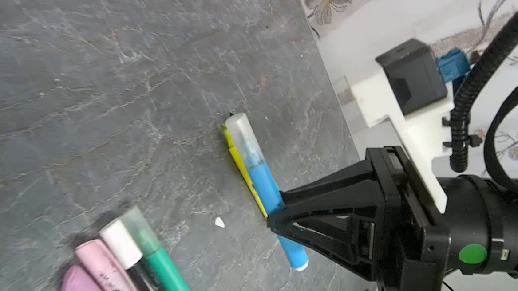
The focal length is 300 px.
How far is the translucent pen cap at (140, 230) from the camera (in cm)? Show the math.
Real size ~ 3.6 cm
Edges: (127, 211), (155, 252)
Apparent size = sqrt((155 - 127)**2 + (252 - 211)**2) = 50 px
Depth = focal length * real size / apparent size = 300 * 3.6 / 50 = 21.6 cm
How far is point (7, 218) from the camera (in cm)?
17.7
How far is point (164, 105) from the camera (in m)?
0.29
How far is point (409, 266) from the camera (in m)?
0.17
